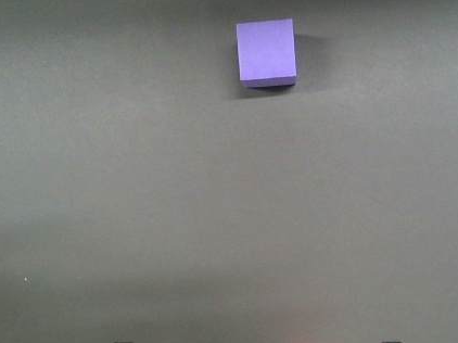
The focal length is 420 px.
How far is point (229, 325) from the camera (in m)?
0.56
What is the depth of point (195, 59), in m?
0.51
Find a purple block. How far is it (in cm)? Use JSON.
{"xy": [266, 41], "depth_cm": 44.5}
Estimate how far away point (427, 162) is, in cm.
51.6
